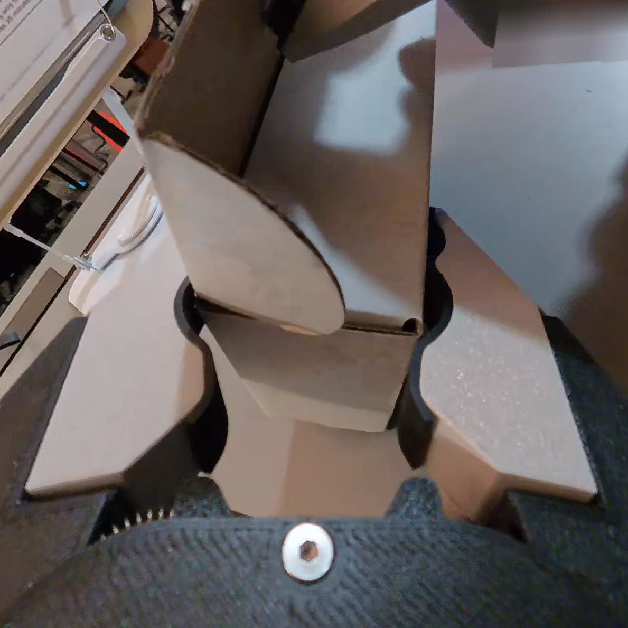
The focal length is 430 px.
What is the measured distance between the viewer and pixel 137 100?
4.294m

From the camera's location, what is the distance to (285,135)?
0.115 meters

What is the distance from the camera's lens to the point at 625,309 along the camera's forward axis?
149 mm

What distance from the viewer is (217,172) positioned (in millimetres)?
64

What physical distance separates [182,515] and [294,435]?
0.158 m

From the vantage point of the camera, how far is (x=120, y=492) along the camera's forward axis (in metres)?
0.065

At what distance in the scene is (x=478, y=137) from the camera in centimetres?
22.3

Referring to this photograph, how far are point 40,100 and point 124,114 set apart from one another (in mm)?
86

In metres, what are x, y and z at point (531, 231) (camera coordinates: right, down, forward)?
(0.095, -0.037, 0.183)

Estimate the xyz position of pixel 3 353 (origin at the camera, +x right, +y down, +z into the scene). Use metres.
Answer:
(-0.395, 0.045, 0.555)

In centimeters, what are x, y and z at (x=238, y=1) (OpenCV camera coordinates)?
(-1.7, -7.0, 8.7)

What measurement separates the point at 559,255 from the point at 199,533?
0.170m

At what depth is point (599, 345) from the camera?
150 millimetres

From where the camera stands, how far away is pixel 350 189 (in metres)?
0.107

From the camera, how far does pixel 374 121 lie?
11.6 cm
